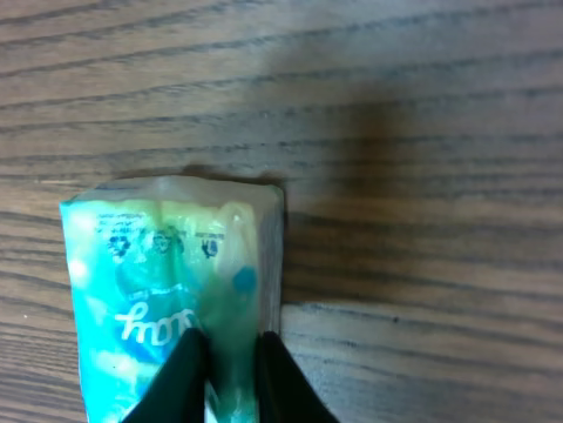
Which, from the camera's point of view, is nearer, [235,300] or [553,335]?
[235,300]

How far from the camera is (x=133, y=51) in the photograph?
9.7cm

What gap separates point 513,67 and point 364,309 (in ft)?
0.224

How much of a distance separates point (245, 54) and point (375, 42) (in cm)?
3.1

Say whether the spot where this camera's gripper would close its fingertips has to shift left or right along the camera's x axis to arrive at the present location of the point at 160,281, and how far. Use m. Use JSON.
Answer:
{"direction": "left", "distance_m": 0.017}

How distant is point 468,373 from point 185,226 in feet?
0.286

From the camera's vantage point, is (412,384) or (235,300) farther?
(412,384)

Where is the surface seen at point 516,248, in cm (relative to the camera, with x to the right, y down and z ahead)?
(5.7, 0.9, 9.9)

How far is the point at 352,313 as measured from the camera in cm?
10.9

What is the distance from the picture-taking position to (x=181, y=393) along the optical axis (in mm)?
62

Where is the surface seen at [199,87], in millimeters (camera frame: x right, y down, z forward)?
(-21, -32, 97)

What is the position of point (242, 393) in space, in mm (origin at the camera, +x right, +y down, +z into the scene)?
(-9, 41, 85)

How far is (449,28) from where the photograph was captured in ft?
0.290

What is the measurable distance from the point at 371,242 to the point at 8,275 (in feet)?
0.384

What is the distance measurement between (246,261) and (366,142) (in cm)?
4.2

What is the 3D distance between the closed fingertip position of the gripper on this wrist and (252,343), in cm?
1.1

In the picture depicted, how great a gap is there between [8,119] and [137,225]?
6.2 cm

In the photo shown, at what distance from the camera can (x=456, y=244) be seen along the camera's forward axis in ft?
0.330

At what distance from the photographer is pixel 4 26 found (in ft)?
0.322

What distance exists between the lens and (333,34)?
0.091m

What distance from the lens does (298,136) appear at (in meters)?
0.098

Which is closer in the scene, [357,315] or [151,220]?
[151,220]

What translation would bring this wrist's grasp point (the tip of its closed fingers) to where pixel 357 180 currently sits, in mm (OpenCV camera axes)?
(29, -42, 5)

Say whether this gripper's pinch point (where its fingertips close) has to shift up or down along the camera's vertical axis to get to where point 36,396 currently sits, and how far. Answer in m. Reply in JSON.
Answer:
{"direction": "down", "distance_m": 0.034}

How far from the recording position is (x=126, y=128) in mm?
102
